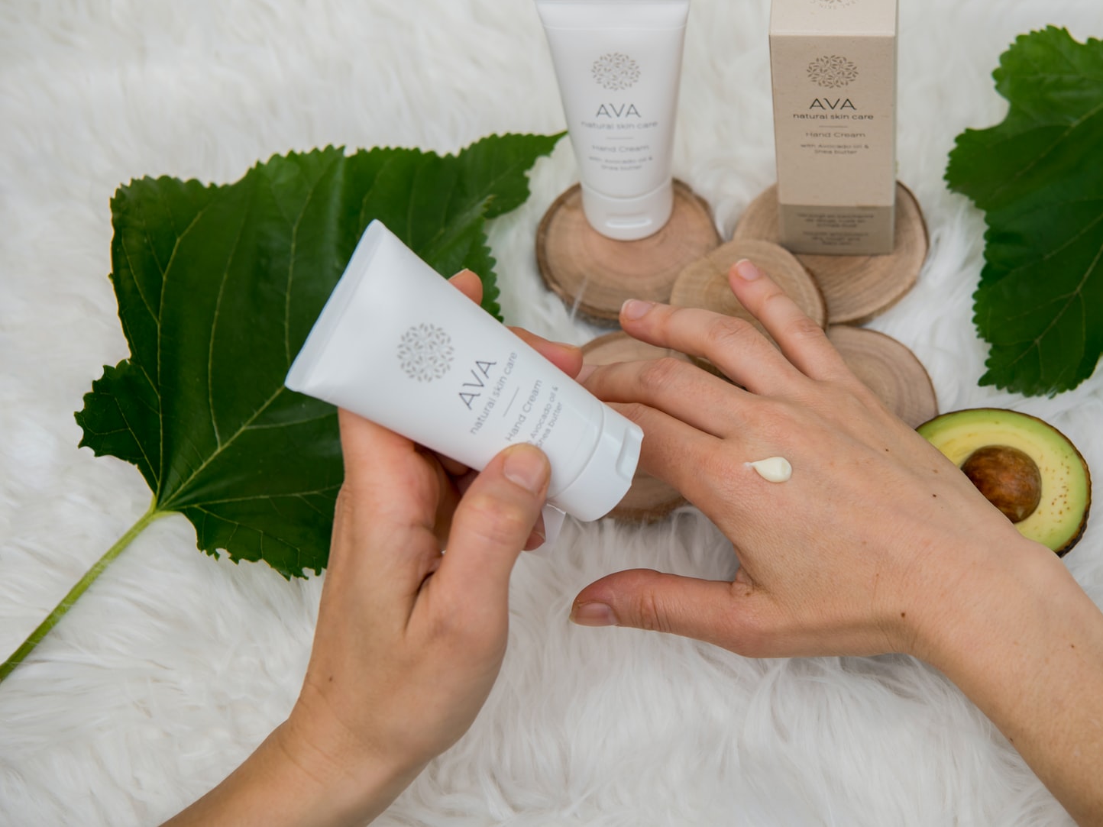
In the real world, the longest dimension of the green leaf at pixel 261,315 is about twenty-three centimetres.
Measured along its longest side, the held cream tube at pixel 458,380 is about twelve centimetres.
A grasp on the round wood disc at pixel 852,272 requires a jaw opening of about eight centimetres.
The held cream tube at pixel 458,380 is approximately five centimetres in width.
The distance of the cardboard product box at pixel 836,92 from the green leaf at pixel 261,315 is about twenty-nine centimetres.
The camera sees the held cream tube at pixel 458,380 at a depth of forty-four centimetres.
